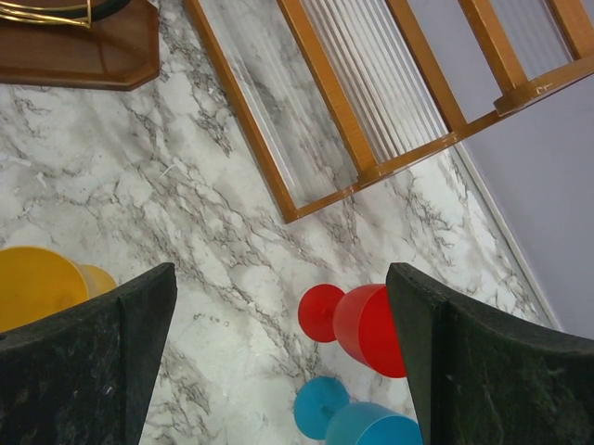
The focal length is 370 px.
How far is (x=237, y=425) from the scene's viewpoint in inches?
16.55

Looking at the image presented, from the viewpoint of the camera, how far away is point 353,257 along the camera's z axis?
50.1 centimetres

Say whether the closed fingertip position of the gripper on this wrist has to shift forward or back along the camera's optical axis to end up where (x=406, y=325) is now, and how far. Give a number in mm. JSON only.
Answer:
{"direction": "back", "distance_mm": 23}

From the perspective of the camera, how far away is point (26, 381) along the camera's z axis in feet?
0.213

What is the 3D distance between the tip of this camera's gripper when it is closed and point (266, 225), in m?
0.322

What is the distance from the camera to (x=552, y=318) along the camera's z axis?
0.599 m

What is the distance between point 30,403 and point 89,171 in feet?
1.334

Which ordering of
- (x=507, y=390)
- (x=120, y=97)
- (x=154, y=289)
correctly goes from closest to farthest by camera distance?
(x=507, y=390) → (x=154, y=289) → (x=120, y=97)

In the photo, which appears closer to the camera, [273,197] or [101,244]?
[101,244]

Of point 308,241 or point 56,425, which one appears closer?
point 56,425

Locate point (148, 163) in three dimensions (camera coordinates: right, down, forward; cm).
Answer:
(-17.9, -7.3, 43.6)

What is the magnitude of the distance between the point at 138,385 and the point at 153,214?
34.5 centimetres

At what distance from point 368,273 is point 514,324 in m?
0.427

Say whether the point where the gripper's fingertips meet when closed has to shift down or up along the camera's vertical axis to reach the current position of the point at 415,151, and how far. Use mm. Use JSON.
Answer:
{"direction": "up", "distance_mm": 87}

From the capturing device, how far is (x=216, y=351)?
0.426m

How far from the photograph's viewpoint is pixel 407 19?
39.0 cm

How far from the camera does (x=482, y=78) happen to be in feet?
1.571

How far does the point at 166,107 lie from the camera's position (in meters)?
0.453

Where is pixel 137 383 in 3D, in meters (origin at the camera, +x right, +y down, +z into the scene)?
(-0.049, 0.049, 0.111)

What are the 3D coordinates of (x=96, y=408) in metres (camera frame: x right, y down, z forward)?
(-0.049, 0.045, 0.088)

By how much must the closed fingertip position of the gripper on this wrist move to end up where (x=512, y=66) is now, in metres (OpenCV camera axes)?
(0.145, -0.120, 0.084)

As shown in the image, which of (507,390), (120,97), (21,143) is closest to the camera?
(507,390)

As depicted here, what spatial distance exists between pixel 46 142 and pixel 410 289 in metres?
0.442

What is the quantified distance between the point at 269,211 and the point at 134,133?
0.189 meters

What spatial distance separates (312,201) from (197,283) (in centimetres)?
18.2

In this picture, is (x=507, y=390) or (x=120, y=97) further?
(x=120, y=97)

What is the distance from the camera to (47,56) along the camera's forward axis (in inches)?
16.03
